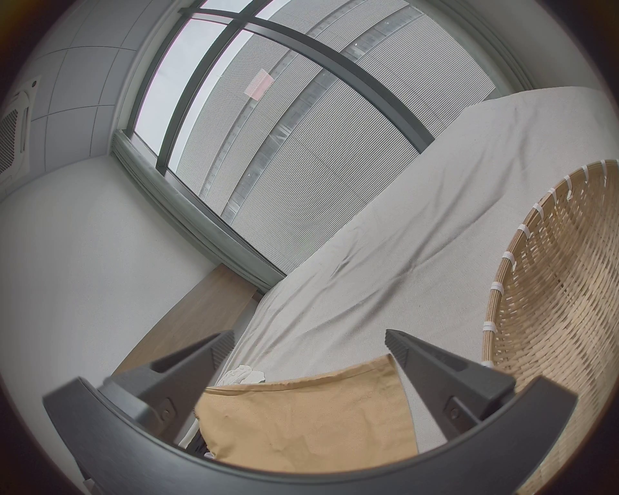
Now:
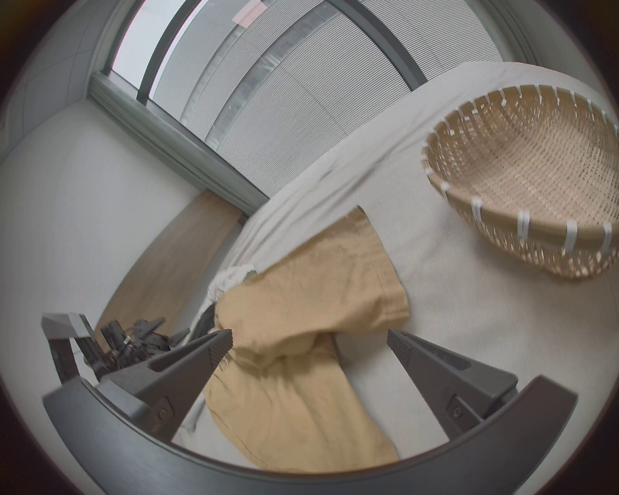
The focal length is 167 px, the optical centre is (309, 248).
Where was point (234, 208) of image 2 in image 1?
[249, 284]
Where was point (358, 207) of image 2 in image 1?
[386, 355]
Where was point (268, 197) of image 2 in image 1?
[284, 274]
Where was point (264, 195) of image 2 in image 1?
[279, 272]
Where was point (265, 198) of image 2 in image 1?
[281, 276]
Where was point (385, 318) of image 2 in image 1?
out of view
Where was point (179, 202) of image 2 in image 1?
[193, 277]
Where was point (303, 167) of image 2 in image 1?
[318, 243]
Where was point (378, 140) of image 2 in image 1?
[399, 227]
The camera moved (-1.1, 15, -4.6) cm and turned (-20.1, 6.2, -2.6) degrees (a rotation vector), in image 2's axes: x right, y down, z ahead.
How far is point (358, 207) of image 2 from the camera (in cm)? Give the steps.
In image 1: (386, 355)
Lens distortion: too large to triangulate
Depth ≈ 29.4 cm
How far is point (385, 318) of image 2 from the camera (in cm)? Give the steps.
In image 1: out of view, so can't triangulate
Depth ≈ 13.4 cm
